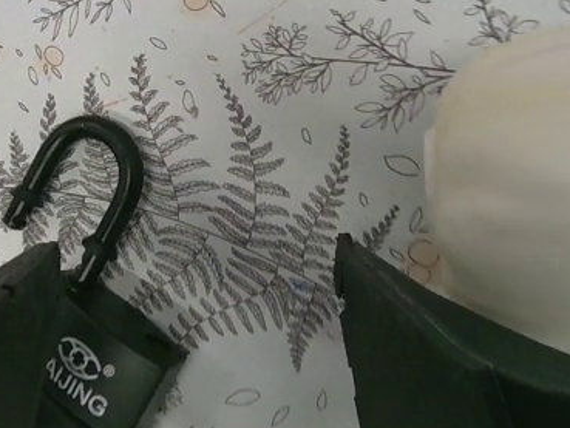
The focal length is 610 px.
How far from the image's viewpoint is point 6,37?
8.09 inches

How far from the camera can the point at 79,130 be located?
0.650 ft

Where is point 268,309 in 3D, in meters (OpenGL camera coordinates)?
(-0.006, -0.031, -0.199)

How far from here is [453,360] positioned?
0.275ft

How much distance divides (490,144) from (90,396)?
0.138 metres

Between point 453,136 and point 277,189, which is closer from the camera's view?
point 453,136

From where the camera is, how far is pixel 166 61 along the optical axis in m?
0.195

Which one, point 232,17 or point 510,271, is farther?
point 232,17

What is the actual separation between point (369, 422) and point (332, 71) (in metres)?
0.103

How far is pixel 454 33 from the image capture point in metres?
0.177

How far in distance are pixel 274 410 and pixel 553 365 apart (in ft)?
0.443

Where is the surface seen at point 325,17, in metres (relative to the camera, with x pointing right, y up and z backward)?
(0.012, 0.059, -0.183)

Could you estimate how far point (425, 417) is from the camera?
9.4 cm

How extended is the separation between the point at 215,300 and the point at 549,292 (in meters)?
0.112

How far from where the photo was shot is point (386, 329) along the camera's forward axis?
0.366ft

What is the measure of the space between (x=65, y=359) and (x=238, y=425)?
62 millimetres

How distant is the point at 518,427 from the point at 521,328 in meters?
0.062

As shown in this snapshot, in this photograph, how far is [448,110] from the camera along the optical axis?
0.126m

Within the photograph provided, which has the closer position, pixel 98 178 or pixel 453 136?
pixel 453 136

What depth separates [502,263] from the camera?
11.7 centimetres

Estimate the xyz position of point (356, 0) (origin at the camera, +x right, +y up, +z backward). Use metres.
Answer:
(0.021, 0.063, -0.181)
